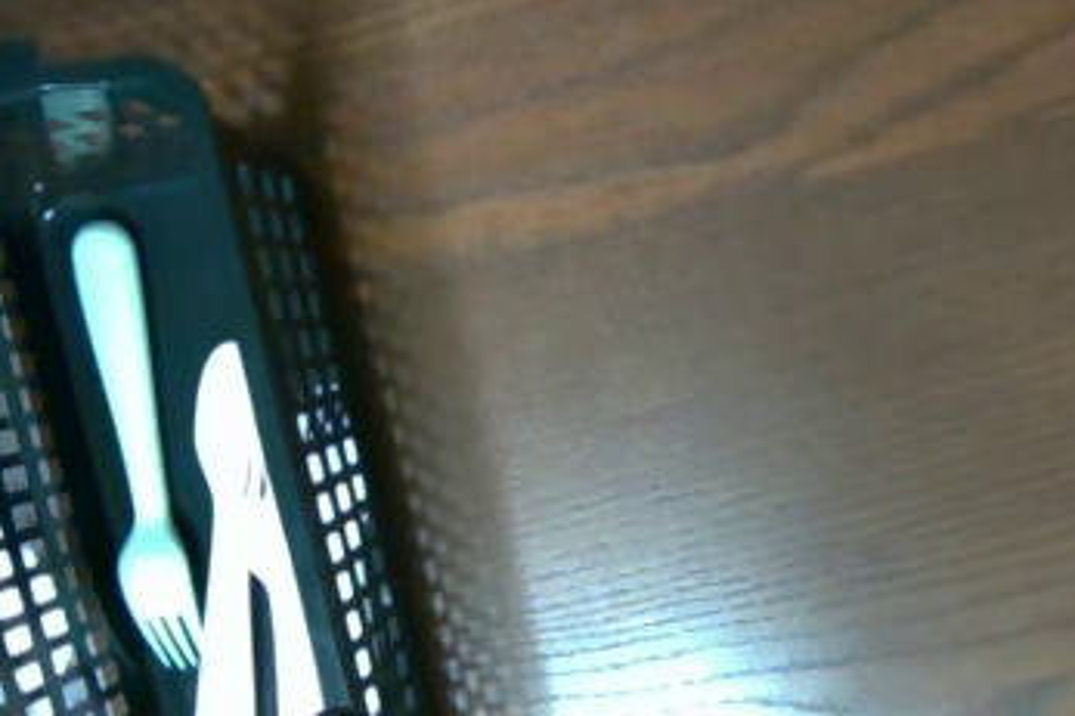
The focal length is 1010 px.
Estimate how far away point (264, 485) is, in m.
0.339
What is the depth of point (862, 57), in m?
0.316
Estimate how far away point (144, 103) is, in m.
0.263
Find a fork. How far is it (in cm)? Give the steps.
Location: (153, 568)
Edges: (94, 225), (170, 668)
Size in pixels = √((170 − 94)² + (668 − 225)²) = 449 px
Actual size ≈ 15.6 cm
Depth = focal length × actual size / size in pixels = 1010 × 15.6 / 449 = 35.1 cm
